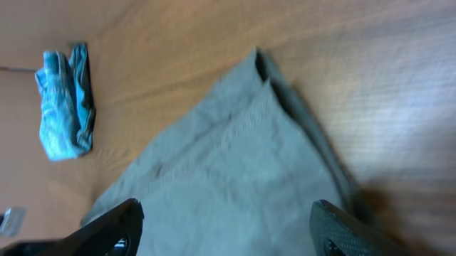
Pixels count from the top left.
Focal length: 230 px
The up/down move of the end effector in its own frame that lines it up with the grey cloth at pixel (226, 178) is 0.076 metres down.
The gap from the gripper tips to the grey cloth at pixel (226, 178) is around 0.144 metres.
